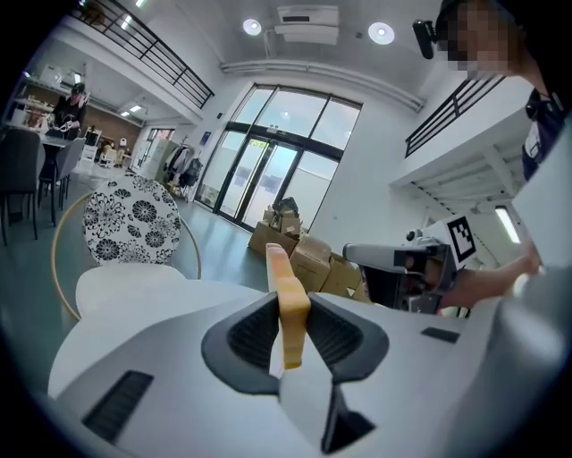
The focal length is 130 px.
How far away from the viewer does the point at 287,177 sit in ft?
10.152

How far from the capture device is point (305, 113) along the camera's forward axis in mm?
2918

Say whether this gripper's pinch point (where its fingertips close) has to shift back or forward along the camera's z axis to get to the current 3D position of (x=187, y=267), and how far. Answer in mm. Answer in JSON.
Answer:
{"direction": "forward", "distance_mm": 1151}

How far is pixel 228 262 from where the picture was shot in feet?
5.832

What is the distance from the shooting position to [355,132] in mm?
2526

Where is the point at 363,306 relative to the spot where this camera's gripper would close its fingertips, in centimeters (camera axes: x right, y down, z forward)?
(3.8, -0.6, -4.1)

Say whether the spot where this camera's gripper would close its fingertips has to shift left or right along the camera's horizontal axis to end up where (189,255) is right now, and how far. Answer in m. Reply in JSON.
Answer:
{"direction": "left", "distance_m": 1.251}

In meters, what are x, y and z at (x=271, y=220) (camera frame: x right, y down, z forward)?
(-0.298, -0.142, 2.418)

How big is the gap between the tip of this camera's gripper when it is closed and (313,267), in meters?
1.765

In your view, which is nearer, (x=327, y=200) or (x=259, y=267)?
(x=259, y=267)

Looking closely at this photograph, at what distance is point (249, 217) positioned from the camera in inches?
129.60

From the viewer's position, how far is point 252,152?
127.21 inches

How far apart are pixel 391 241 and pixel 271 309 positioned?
325.7 centimetres

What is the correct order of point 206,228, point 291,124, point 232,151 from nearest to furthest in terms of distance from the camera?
1. point 206,228
2. point 291,124
3. point 232,151

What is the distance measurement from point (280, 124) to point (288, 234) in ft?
9.670

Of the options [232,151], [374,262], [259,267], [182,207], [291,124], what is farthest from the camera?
[232,151]

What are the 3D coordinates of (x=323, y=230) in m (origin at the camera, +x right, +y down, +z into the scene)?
(0.734, 0.041, 2.752)

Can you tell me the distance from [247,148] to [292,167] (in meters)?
1.410

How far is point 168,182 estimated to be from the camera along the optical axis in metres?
2.913

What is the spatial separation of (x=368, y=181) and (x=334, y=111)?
213.5 cm

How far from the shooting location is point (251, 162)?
324.1 cm

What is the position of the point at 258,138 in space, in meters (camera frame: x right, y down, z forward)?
(-0.775, -2.414, 3.182)

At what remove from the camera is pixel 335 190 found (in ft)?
8.801

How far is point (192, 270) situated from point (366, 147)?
3.813m

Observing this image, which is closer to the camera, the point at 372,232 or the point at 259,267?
the point at 259,267

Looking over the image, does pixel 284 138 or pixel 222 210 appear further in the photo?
pixel 222 210

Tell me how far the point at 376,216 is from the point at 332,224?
97.3cm
